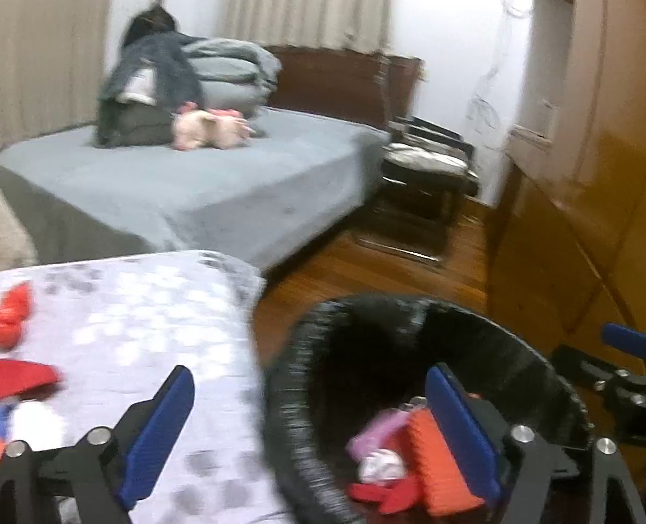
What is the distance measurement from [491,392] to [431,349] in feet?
0.33

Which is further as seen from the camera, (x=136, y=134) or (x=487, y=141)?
(x=487, y=141)

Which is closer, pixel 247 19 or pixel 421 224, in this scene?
pixel 421 224

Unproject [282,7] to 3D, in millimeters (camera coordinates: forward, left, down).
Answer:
(2054, 299, -2069)

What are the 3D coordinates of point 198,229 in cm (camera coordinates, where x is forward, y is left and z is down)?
(73.1, 29.1, -7.7)

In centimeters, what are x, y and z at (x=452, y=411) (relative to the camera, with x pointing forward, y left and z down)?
(9.5, -4.4, 4.9)

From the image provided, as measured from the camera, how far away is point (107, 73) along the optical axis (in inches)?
76.04

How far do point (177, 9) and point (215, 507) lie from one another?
11.270 ft

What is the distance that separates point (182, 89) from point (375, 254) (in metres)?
1.17

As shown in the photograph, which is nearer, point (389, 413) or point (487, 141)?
point (389, 413)

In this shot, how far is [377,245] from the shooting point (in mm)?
1627

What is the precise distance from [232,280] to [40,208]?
38.44 inches

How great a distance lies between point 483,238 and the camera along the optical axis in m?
2.03

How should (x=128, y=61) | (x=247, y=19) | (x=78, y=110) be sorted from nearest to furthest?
(x=128, y=61), (x=78, y=110), (x=247, y=19)

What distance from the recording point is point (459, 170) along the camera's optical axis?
4.443 ft

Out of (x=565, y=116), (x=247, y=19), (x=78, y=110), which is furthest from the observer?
(x=247, y=19)

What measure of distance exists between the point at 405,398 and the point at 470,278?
1.29 meters

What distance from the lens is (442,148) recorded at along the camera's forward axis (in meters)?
1.46

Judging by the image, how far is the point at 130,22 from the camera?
185.3 cm

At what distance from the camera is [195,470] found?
0.19 meters

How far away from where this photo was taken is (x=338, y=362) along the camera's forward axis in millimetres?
321

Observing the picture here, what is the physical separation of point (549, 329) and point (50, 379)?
2.855 feet

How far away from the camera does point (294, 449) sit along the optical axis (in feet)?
0.64
